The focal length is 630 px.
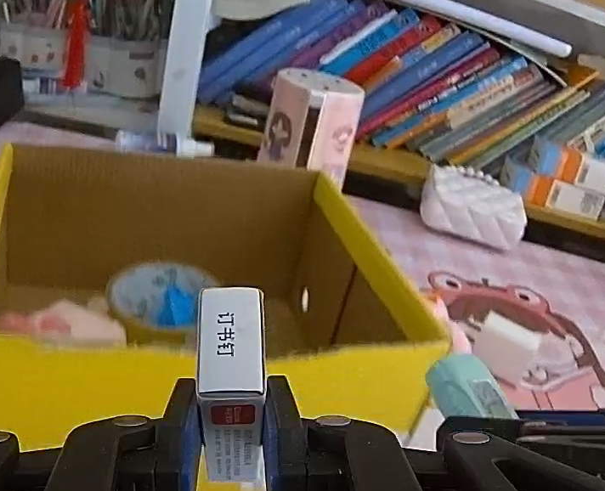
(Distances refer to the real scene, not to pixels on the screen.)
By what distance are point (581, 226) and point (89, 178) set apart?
2.126ft

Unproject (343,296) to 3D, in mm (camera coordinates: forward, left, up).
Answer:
(428, -28, -34)

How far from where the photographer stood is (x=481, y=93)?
0.811m

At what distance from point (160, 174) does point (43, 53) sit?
1.859 ft

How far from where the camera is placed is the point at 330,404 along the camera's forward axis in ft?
1.014

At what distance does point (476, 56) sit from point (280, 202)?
448 mm

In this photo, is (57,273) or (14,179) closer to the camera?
(14,179)

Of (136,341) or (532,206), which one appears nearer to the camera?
(136,341)

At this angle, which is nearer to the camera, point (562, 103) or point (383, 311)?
point (383, 311)

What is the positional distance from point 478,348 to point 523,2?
65.7 cm

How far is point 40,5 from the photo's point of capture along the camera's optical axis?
87.4 cm

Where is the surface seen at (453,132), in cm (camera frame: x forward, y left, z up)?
(84.4, -20.8, 15.4)

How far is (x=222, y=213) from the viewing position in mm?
476

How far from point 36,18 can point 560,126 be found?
2.578 ft

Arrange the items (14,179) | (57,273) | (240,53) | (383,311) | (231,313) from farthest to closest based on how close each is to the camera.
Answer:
1. (240,53)
2. (57,273)
3. (14,179)
4. (383,311)
5. (231,313)

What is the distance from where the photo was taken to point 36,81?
0.828 metres

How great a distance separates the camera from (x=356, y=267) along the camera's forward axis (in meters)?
0.417

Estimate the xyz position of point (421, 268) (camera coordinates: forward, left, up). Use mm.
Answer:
(654, -124, -24)

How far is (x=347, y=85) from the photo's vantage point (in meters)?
0.580

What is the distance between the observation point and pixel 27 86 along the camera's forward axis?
32.23 inches

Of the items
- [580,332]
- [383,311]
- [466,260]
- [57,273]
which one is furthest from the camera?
[466,260]

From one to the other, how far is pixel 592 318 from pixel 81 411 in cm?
56.9

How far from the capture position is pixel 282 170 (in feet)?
1.564
